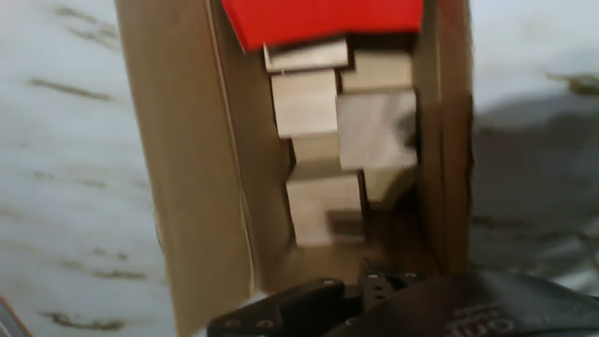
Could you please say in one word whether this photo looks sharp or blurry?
Blurry
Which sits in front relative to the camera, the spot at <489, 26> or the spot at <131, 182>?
The spot at <489, 26>.
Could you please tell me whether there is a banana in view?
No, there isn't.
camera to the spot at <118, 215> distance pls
448 millimetres.
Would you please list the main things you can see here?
Cardboard box, wooden blocks, red item, marbled surface, black gripper
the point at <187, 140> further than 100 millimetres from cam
Yes.
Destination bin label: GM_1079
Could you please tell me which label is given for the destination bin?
The destination bin label is GM_1079.
